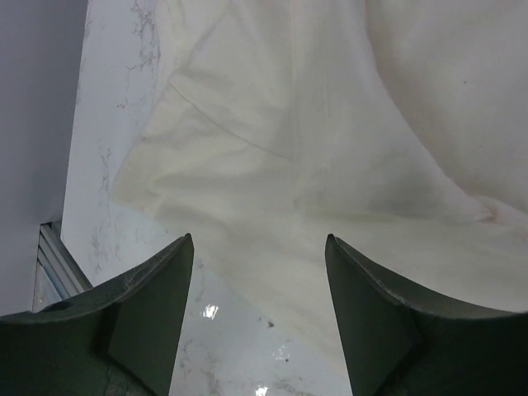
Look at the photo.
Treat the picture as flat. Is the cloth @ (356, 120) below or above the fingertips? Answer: above
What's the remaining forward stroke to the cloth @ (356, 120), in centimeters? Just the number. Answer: 6.6
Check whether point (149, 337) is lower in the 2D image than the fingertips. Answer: yes
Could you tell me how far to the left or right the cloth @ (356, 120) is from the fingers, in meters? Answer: right 0.054
